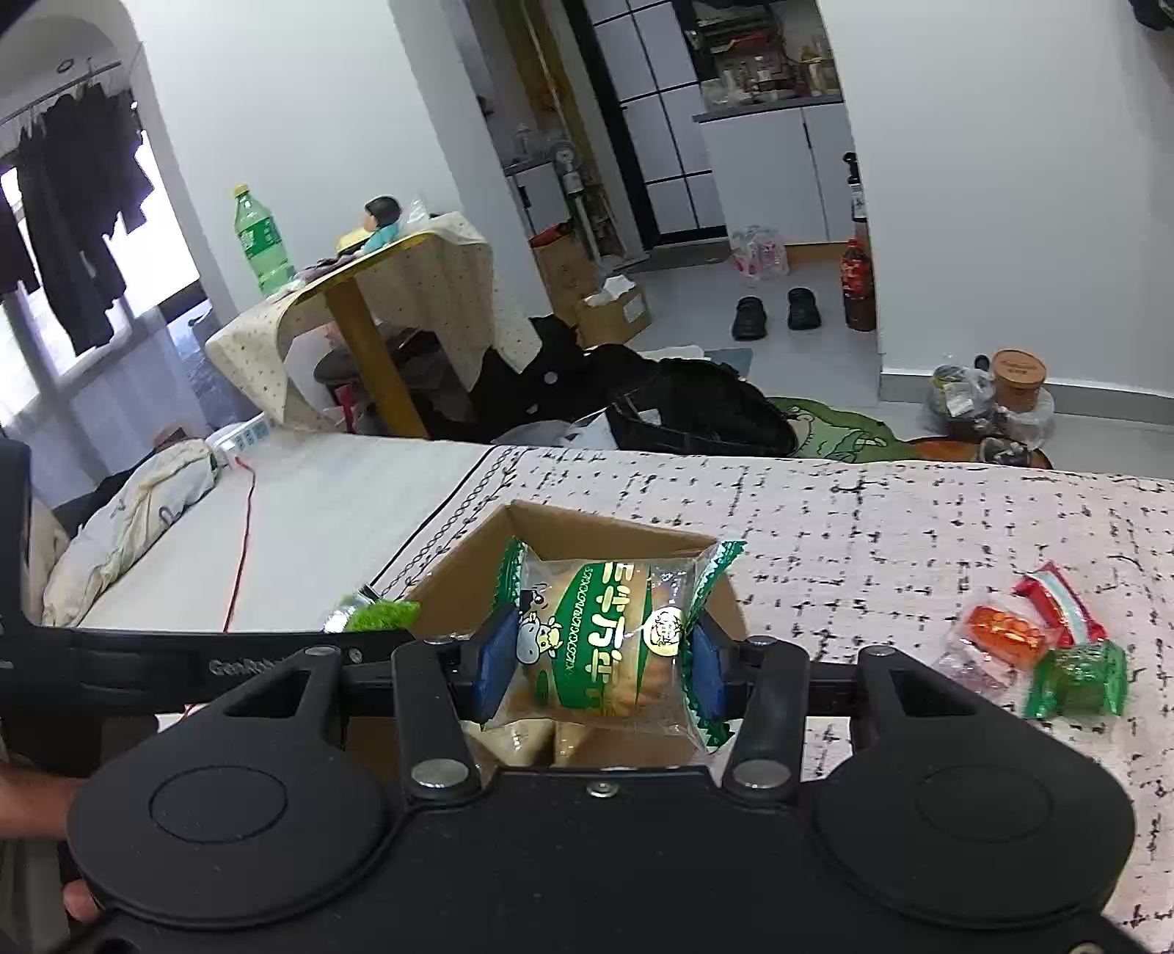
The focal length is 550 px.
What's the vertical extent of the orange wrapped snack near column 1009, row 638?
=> Its top is 3.0 centimetres up.
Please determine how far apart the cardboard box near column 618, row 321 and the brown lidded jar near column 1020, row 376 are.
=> I get 138.1 centimetres.
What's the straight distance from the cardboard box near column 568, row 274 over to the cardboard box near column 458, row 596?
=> Approximately 182.0 centimetres.
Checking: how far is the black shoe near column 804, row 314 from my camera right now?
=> Around 165.2 centimetres.
